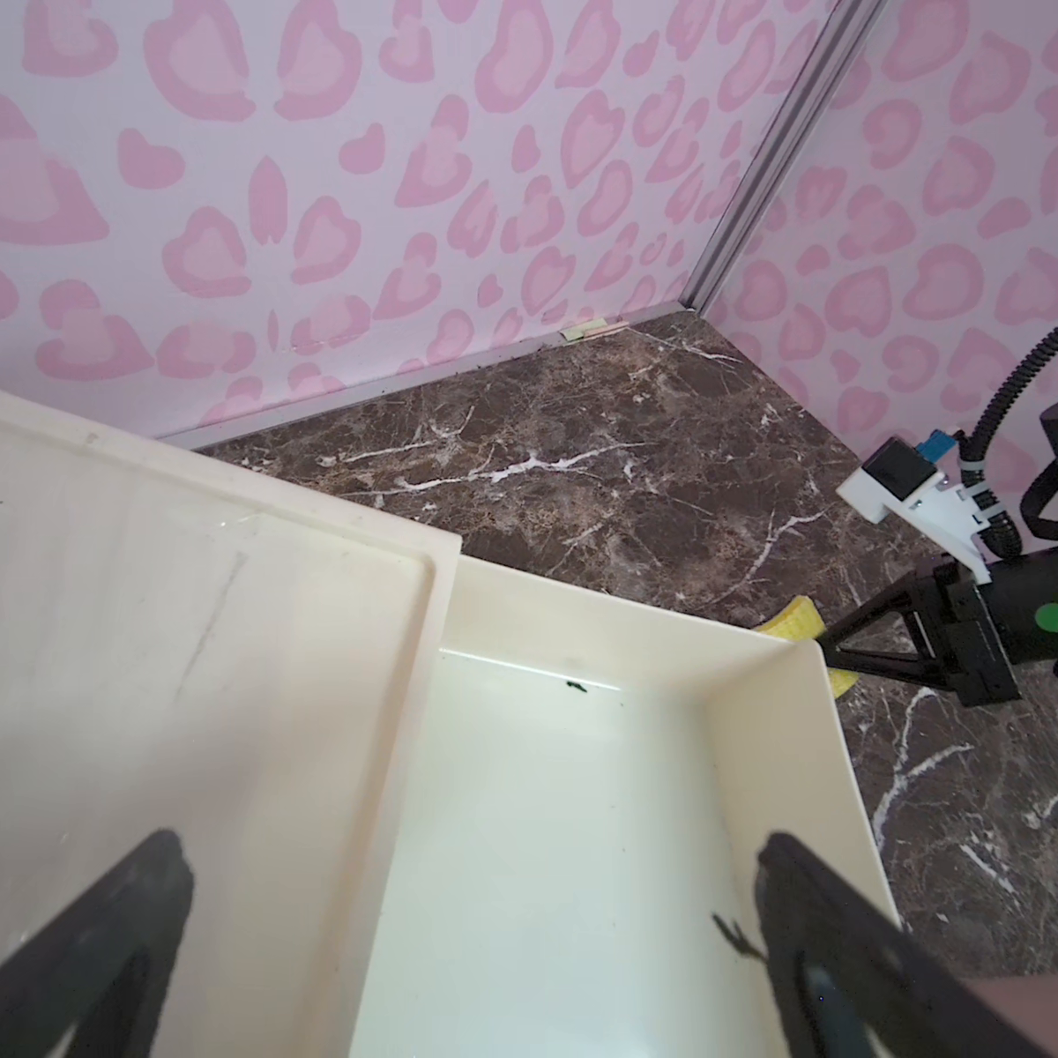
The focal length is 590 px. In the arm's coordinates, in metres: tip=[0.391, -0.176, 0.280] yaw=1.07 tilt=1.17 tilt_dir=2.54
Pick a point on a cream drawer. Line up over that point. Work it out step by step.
Cream drawer: at (797, 778)
Spot straight below the gripper: (383, 953)
Offset right in the picture ≈ 0.144 m
Offset up in the picture ≈ 0.051 m
Picture right, in the arm's axes = (cos(yaw), sin(yaw)) = (cos(1.07), sin(1.07)) = (0.480, 0.877)
Picture up, in the arm's axes = (-sin(yaw), cos(yaw)) = (-0.877, 0.480)
Move = offset right × picture right + offset up × picture up = 0.144 × (0.480, 0.877) + 0.051 × (-0.877, 0.480) = (0.024, 0.151) m
Target = tip + move = (0.391, -0.176) + (0.024, 0.151) = (0.415, -0.025) m
Distance to move = √(0.024² + 0.151²) = 0.153 m
Lined up before the move (within 0.02 m)? 0.153 ≥ 0.02, so no
